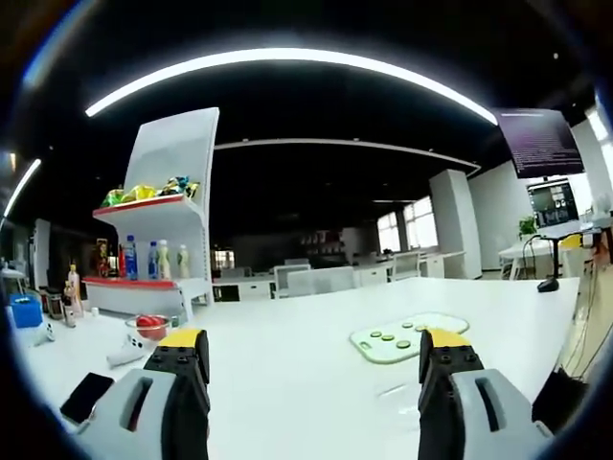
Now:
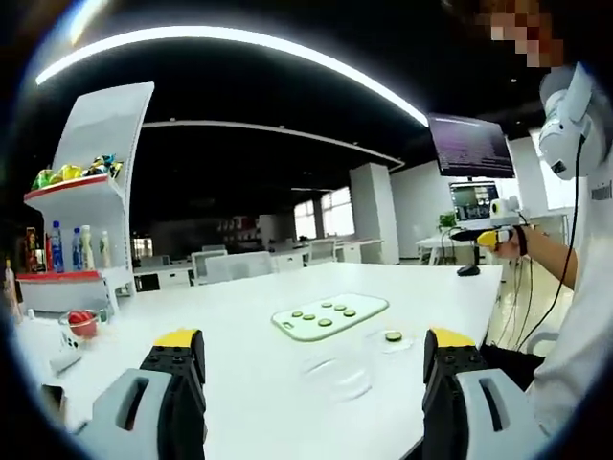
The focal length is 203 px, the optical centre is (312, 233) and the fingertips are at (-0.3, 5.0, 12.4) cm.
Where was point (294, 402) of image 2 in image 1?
[357, 426]
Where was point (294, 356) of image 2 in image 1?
[368, 379]
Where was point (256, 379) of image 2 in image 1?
[322, 399]
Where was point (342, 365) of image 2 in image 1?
[413, 392]
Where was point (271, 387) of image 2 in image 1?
[336, 409]
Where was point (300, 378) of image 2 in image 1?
[370, 401]
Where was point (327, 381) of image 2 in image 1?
[397, 407]
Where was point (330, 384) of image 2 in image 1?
[401, 410]
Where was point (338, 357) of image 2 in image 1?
[413, 382]
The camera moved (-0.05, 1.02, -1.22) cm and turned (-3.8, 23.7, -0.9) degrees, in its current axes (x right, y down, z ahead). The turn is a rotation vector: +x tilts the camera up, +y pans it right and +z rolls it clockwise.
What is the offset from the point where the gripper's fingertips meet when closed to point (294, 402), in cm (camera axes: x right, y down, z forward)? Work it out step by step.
In image 1: (357, 426)
Lens distortion: too large to triangulate
Depth by eye ≈ 19.1 cm
Right of the camera ≈ -2.3 cm
Down from the camera ≈ 21.4 cm
From the fingertips = (right, down, depth) − fingertips = (-2.3, 21.4, 19.1) − (-0.3, 5.0, 12.4) = (-2.0, 16.4, 6.7) cm
Is that point where the fingertips would close? no
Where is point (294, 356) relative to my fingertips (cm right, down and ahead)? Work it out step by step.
In image 1: (368, 379)
Lens distortion: too large to triangulate
Depth by eye ≈ 30.8 cm
Right of the camera ≈ -3.1 cm
Down from the camera ≈ 21.6 cm
From the fingertips = (right, down, depth) − fingertips = (-3.1, 21.6, 30.8) − (-0.3, 5.0, 12.4) = (-2.8, 16.6, 18.4) cm
Is that point where the fingertips would close? no
